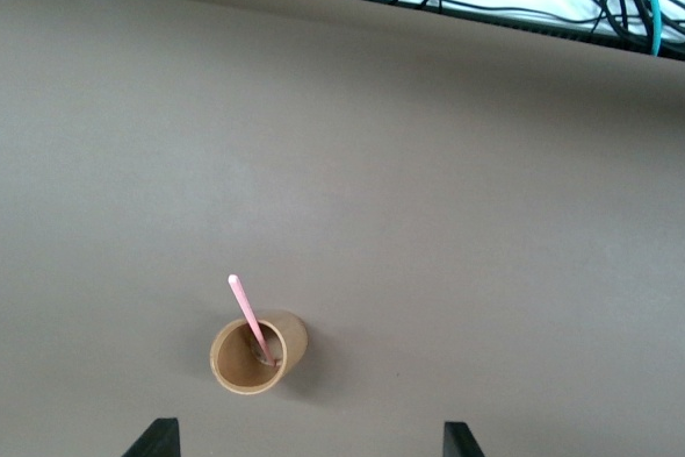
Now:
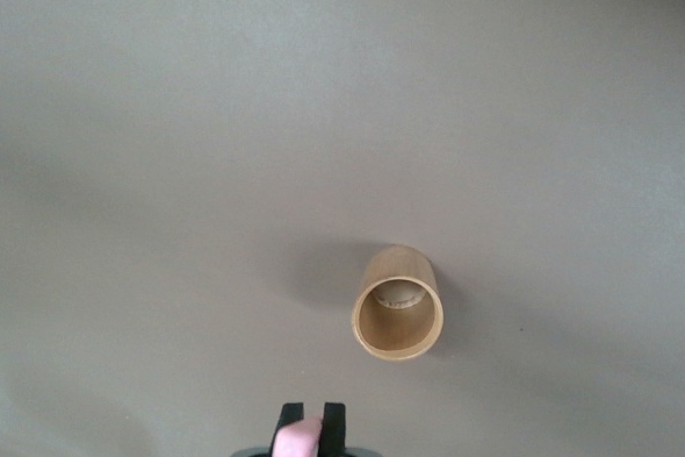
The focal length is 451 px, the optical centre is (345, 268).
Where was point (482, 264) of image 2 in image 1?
[347, 317]
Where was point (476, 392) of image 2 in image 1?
[372, 440]
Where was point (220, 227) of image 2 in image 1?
[126, 324]
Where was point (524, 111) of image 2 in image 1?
[349, 191]
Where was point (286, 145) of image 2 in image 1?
[174, 248]
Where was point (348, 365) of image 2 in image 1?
[252, 435]
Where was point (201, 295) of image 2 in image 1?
[114, 390]
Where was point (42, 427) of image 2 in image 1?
out of view
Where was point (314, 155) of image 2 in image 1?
[196, 251]
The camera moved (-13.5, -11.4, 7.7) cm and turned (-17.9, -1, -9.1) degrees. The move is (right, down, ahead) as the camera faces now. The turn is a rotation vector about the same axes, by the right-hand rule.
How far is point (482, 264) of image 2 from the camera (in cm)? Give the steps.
Same point in image 1: (347, 317)
Lens distortion: small
With the camera's turn undone = (347, 317) rotated by (17.9, 1, 9.1) degrees = (358, 176)
Disparity in x = 358 - 482 = -124 px
Pixels from centre = 358 - 345 = 13 px
Depth = (focal length × move right - pixels from centre × move ahead) / disparity = (451 × (-13.5) - 13 × 7.7) / (-124) = (-6088.5 - 100.1) / (-124) = -6188.6 / (-124) = 49.9 cm
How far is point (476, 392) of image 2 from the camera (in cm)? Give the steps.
Same point in image 1: (372, 440)
Lens distortion: small
With the camera's turn undone = (372, 440) rotated by (17.9, 1, 9.1) degrees = (363, 295)
Disparity in x = 363 - 476 = -113 px
Pixels from centre = 363 - 345 = 18 px
Depth = (focal length × move right - pixels from centre × move ahead) / disparity = (451 × (-13.5) - 18 × 7.7) / (-113) = (-6088.5 - 138.6) / (-113) = -6227.1 / (-113) = 55.1 cm
